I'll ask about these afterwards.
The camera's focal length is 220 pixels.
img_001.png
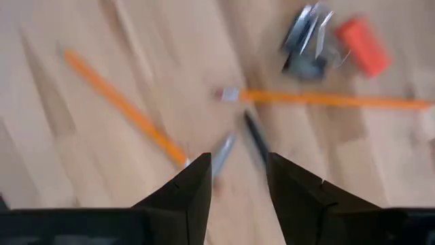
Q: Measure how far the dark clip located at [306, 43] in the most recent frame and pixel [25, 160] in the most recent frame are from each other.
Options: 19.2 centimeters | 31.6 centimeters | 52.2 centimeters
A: 31.6 centimeters
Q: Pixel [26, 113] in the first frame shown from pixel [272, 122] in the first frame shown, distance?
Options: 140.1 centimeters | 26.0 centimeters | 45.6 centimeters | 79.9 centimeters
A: 26.0 centimeters
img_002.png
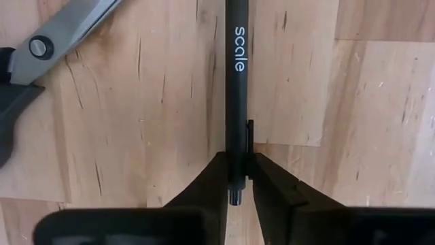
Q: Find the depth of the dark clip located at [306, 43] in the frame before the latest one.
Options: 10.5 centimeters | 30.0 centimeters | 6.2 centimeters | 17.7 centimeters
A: 17.7 centimeters
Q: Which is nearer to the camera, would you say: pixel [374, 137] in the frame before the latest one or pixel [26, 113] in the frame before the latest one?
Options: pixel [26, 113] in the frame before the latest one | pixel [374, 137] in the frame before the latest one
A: pixel [374, 137] in the frame before the latest one
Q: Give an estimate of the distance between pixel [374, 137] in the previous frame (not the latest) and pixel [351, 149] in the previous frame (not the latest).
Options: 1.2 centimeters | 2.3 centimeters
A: 2.3 centimeters
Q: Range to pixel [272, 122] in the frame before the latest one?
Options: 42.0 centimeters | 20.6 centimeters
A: 20.6 centimeters
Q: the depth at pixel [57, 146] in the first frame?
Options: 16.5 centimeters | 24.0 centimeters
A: 24.0 centimeters
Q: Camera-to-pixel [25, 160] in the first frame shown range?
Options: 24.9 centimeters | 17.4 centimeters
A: 24.9 centimeters
